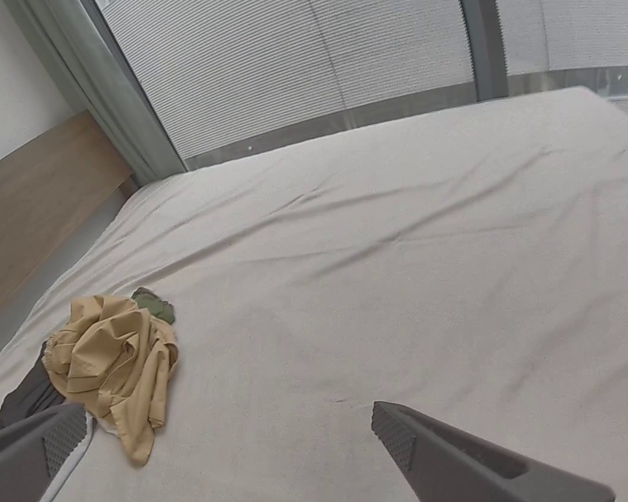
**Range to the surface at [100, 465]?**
35.7 cm

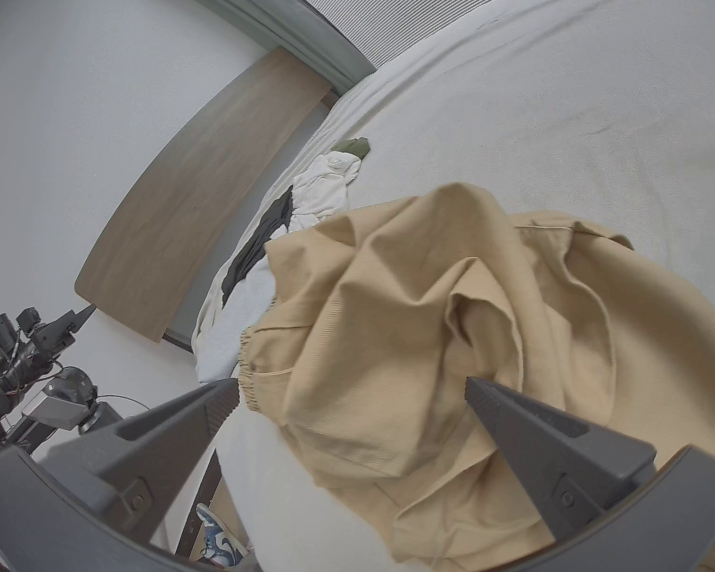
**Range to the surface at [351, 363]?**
10.9 cm

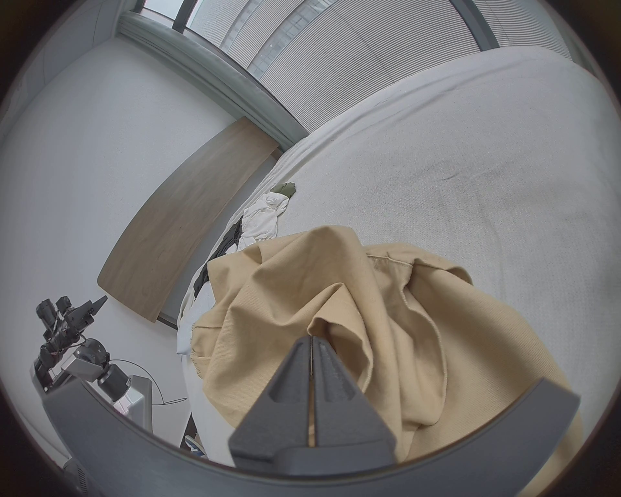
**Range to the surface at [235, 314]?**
8.5 cm

